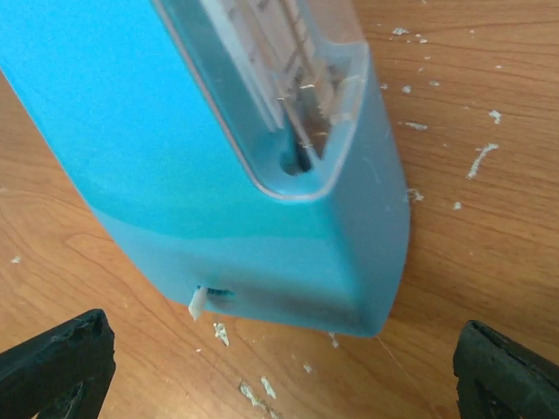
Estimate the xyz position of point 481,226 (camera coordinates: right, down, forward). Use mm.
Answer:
(84, 7, 147)

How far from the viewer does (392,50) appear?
202mm

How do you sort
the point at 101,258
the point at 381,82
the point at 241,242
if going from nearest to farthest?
the point at 241,242, the point at 381,82, the point at 101,258

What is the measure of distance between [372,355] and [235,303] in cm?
5.9

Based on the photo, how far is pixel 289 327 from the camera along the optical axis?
0.526 ft

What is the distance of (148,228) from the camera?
0.401ft

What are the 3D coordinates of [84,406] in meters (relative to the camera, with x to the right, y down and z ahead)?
(-0.044, 0.044, 0.079)

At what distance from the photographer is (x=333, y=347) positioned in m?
0.150

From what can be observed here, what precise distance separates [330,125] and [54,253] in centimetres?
22.3

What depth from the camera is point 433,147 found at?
0.169 metres

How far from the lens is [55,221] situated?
252 millimetres

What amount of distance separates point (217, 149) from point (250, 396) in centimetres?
11.8

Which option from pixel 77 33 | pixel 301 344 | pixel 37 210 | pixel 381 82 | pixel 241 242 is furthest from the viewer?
pixel 37 210

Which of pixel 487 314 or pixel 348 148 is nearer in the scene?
pixel 348 148

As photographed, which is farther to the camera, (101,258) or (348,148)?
(101,258)

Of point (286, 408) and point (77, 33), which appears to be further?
point (286, 408)

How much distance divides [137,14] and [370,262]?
0.294 feet

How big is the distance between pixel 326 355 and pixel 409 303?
41mm

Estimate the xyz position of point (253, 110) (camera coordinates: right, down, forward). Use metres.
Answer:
(-0.006, -0.024, 0.085)

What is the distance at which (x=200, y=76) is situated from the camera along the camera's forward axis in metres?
0.074

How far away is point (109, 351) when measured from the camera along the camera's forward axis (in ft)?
0.298

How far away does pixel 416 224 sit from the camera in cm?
15.8

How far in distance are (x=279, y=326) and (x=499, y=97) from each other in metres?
0.149
